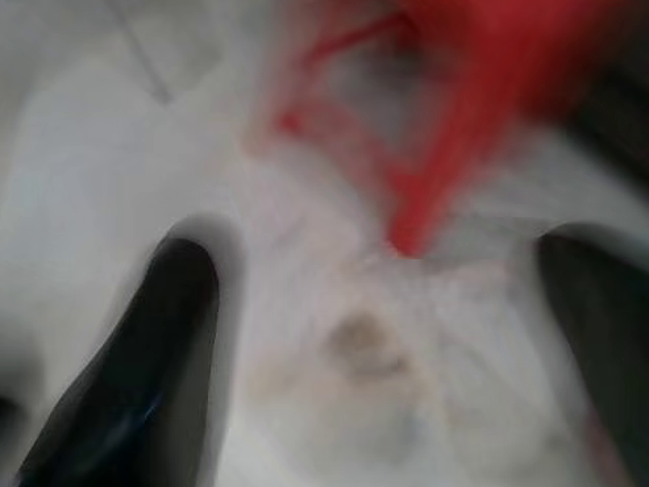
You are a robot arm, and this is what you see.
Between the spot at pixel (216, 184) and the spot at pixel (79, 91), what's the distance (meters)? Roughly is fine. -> 0.29 m
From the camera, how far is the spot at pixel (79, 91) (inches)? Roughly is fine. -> 34 in
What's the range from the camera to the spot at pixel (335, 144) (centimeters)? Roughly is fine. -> 91 cm
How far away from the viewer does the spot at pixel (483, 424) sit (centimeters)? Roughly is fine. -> 74 cm
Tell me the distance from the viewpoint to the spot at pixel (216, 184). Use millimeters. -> 831 mm
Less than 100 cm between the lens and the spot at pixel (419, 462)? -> Yes
